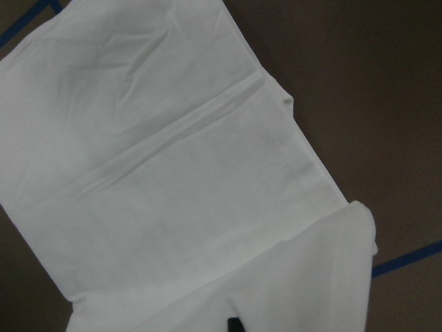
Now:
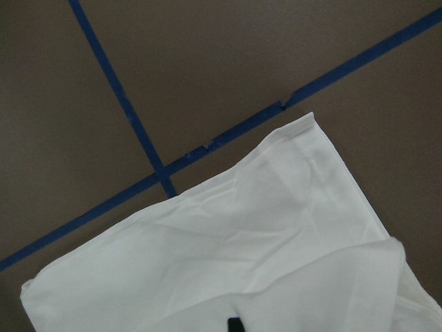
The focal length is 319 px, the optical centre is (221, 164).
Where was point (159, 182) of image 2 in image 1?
[45, 1]
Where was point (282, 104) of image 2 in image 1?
out of view
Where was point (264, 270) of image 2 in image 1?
[139, 71]
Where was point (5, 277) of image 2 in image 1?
out of view
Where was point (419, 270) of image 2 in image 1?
[262, 55]
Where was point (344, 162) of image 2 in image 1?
out of view
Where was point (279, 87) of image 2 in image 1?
out of view
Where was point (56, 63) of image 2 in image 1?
out of view
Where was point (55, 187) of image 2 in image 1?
out of view
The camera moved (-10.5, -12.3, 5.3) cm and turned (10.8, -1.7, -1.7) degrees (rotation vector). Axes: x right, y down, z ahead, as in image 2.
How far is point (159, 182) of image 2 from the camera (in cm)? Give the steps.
In image 1: (45, 1)
Lens distortion: small
Corrected for the turn = (45, 1) rotated by (-10.8, 1.7, 1.7) degrees = (73, 68)
Disparity in y = 68 - 182 = -114 px
Pixels from centre = 68 - 164 = -96 px
Depth = (focal length × move down - pixels from centre × move ahead) / disparity = (319 × (-12.3) - (-96) × 5.3) / (-114) = (-3923.7 - (-508.8)) / (-114) = -3414.9 / (-114) = 30.0 cm
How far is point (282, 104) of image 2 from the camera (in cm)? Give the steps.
In image 1: out of view, so can't triangulate
Depth by eye ≈ 27.0 cm
